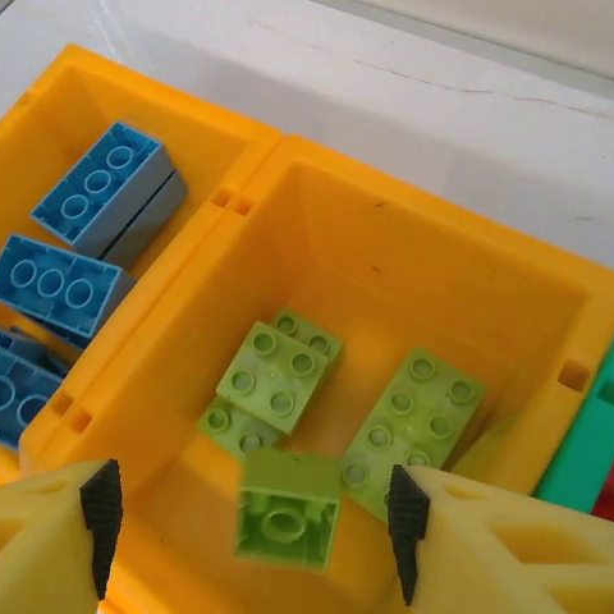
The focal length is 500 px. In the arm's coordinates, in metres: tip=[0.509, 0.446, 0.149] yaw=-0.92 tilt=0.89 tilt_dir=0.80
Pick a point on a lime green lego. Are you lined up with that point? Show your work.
Lime green lego: at (287, 522)
Going straight down, the gripper lands at: (289, 500)
Offset right in the image ≈ -0.002 m
Offset up in the image ≈ -0.006 m
Image right, in the arm's axes = (cos(yaw), sin(yaw)) = (cos(-0.92), sin(-0.92)) = (0.606, -0.796)
Image up, in the arm's axes = (-sin(yaw), cos(yaw)) = (0.796, 0.606)
Move = offset right × image right + offset up × image up = -0.002 × (0.606, -0.796) + (-0.006) × (0.796, 0.606) = (-0.006, -0.002) m
New position = tip + move = (0.509, 0.446) + (-0.006, -0.002) = (0.503, 0.444) m
Length of the move = √((-0.006)² + (-0.002)²) = 0.006 m
Lined up (within 0.02 m)? 0.006 < 0.02, so yes
